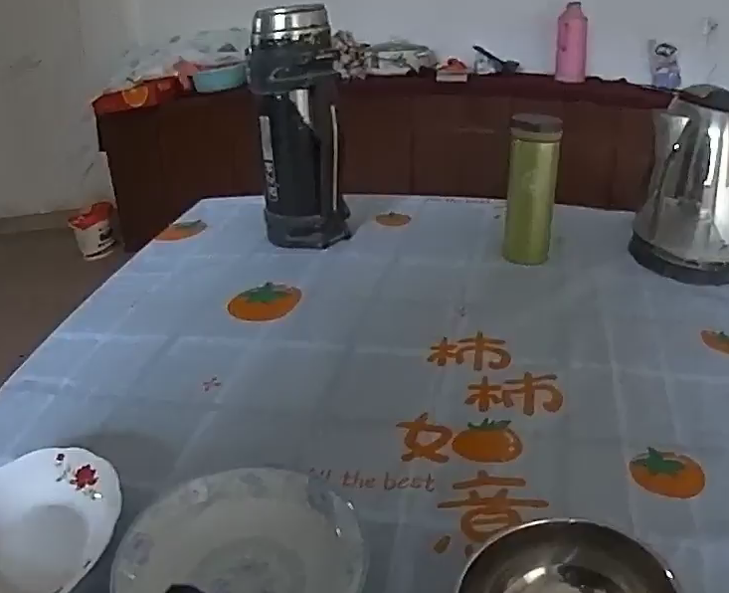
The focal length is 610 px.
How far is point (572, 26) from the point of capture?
2.331 m

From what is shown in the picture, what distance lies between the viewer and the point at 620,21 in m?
2.352

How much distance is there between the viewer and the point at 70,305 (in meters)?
2.714

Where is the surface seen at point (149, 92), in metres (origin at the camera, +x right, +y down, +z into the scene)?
(-1.035, -0.998, 2.676)

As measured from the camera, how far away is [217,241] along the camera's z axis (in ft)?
3.003

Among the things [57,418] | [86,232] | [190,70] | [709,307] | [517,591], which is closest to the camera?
[517,591]

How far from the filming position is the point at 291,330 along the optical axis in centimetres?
65.9

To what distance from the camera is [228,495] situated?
424 millimetres

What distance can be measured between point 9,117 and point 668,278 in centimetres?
410.0

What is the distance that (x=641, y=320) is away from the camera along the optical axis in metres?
0.626

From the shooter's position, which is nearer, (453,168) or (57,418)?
(57,418)

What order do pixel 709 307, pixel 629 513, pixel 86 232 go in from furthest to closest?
1. pixel 86 232
2. pixel 709 307
3. pixel 629 513

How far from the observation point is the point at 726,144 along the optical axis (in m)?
0.639

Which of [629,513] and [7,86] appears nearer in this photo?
[629,513]

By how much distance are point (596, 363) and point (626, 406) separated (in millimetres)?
70

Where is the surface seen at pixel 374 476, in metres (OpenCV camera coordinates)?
(0.006, 0.138, 0.456)

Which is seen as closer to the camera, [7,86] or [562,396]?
[562,396]

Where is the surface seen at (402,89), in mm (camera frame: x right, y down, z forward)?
(129, -858, 2411)

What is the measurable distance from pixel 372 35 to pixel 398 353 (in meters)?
2.483

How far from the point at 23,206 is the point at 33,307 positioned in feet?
4.648

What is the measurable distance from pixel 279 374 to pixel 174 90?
2564 millimetres

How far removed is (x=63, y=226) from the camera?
3745 mm

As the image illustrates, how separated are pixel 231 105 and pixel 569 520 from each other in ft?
8.623
